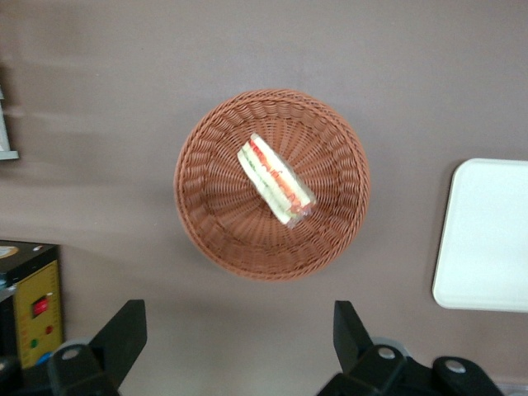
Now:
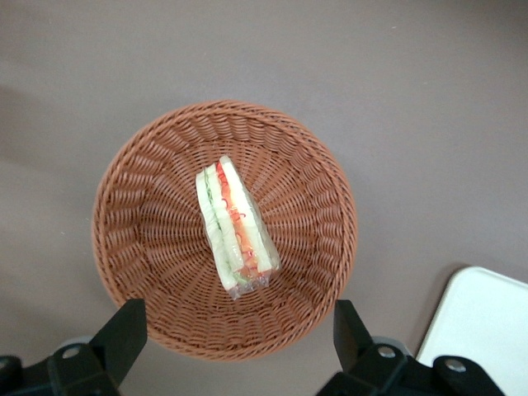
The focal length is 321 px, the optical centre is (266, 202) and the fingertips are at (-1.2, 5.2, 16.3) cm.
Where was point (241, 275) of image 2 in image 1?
[291, 211]
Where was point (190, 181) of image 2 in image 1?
[233, 160]
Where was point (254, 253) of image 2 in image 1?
[296, 195]
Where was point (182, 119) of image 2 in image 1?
[216, 117]
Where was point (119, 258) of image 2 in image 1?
[202, 229]
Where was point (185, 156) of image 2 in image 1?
[224, 142]
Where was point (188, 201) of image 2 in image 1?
[236, 174]
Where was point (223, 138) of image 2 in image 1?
[247, 120]
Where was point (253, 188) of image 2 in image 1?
[281, 150]
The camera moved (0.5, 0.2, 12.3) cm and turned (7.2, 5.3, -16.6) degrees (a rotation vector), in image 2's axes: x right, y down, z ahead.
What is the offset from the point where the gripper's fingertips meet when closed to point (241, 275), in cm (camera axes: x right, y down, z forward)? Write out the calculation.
In image 1: (291, 211)
Lens distortion: small
Corrected for the turn = (291, 211) rotated by (-7.2, -5.3, 16.6) degrees = (252, 254)
Disparity in y = 254 - 275 = -21 px
Pixels from centre = 254 - 202 = 52 px
Depth = (focal length × move down - pixels from centre × move ahead) / disparity = (321 × 0.2 - 52 × 12.3) / (-21) = (64.2 - 639.6) / (-21) = -575.4 / (-21) = 27.4 cm
Right of the camera = (x - centre x) × depth / focal length = (241 - 266) × 27.4 / 321 = -2.1 cm
Down from the camera = (y - centre y) × depth / focal length = (275 - 202) × 27.4 / 321 = 6.2 cm
From the fingertips = (right, down, depth) - fingertips = (-2.1, 6.2, 27.4) - (-1.2, 5.2, 16.3) = (-0.9, 1.0, 11.1) cm
Would the fingertips close on that exact spot? no
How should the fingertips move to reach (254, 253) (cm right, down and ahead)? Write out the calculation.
In image 1: (296, 195)
Lens distortion: small
Corrected for the turn = (296, 195) rotated by (-7.2, -5.3, 16.6) degrees = (262, 239)
Disparity in y = 239 - 253 = -14 px
Pixels from centre = 239 - 202 = 37 px
Depth = (focal length × move down - pixels from centre × move ahead) / disparity = (321 × 0.2 - 37 × 12.3) / (-14) = (64.2 - 455.1) / (-14) = -390.9 / (-14) = 27.9 cm
Right of the camera = (x - centre x) × depth / focal length = (254 - 266) × 27.9 / 321 = -1.0 cm
Down from the camera = (y - centre y) × depth / focal length = (253 - 202) × 27.9 / 321 = 4.4 cm
From the fingertips = (right, down, depth) - fingertips = (-1.0, 4.4, 27.9) - (-1.2, 5.2, 16.3) = (0.2, -0.8, 11.6) cm
Would the fingertips close on that exact spot? no
